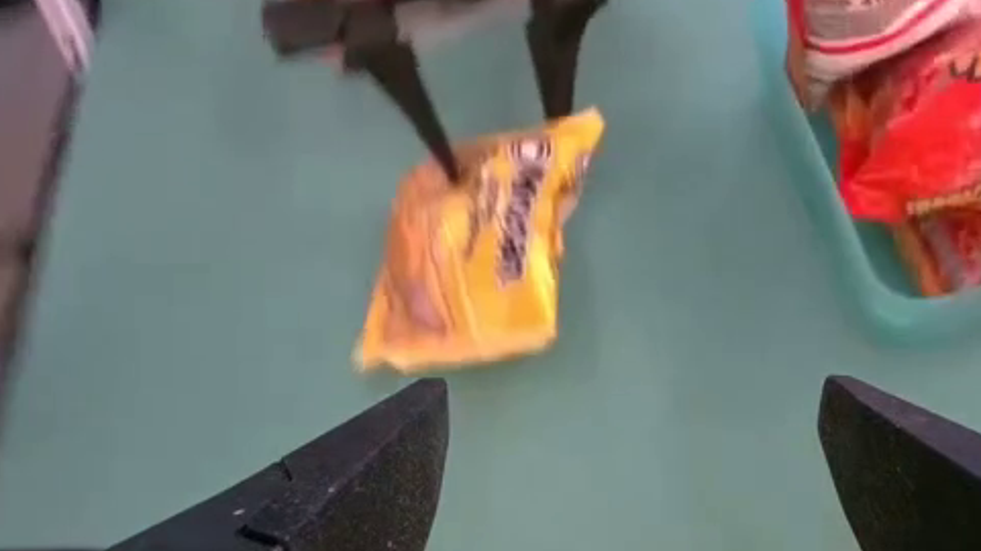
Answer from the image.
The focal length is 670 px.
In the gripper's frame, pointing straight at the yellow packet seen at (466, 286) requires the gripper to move down.
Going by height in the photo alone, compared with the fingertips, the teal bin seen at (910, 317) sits higher.
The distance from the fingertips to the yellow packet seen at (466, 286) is 219 millimetres.
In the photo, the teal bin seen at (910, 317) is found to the right of the gripper.
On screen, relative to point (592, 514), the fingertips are higher.
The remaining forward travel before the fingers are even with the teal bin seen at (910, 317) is 143 millimetres.
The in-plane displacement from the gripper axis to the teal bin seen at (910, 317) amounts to 114 millimetres right and 39 millimetres down.
